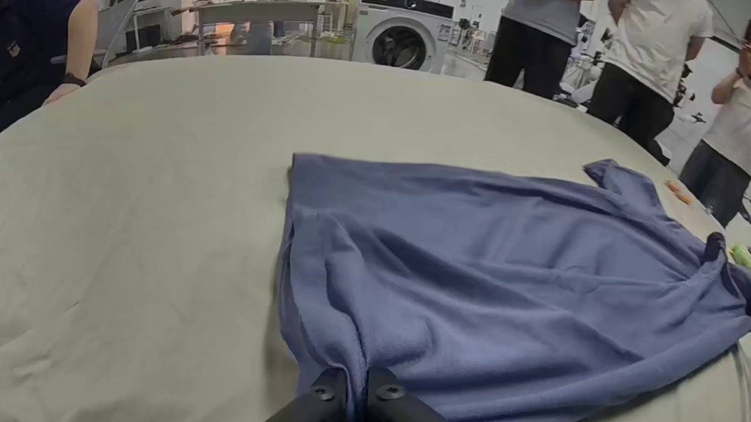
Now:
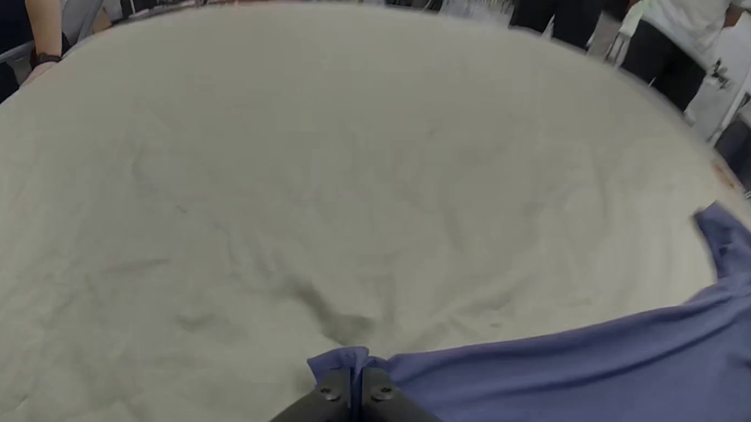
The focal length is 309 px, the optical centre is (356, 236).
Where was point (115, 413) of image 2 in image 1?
[154, 305]
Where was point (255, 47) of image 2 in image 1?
[260, 93]
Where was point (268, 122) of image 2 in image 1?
[270, 147]
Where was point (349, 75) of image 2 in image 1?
[330, 118]
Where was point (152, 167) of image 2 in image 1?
[187, 168]
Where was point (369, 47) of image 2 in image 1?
[348, 98]
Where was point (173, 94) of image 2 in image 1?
[197, 122]
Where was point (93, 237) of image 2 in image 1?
[142, 207]
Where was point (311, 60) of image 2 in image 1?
[303, 106]
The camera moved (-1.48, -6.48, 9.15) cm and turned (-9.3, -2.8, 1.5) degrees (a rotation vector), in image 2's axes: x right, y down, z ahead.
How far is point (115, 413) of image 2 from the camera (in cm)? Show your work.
Match in image 1: (154, 305)
Lens distortion: too large to triangulate
Depth: about 10.3 cm
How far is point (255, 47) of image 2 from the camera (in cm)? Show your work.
Match in image 1: (260, 93)
Lens distortion: too large to triangulate
Depth: about 37.0 cm
